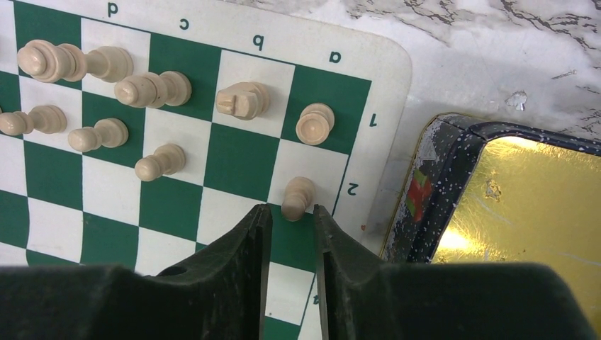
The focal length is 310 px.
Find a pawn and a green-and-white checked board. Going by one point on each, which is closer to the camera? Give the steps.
Pawn: at (107, 134), depth ≈ 15.7 cm
Green-and-white checked board: at (86, 216), depth ≈ 18.9 cm
Compare the depths: 15.7 < 18.9
Closer: pawn
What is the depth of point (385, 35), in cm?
14.0
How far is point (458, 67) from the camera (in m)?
0.14
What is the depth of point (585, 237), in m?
0.15
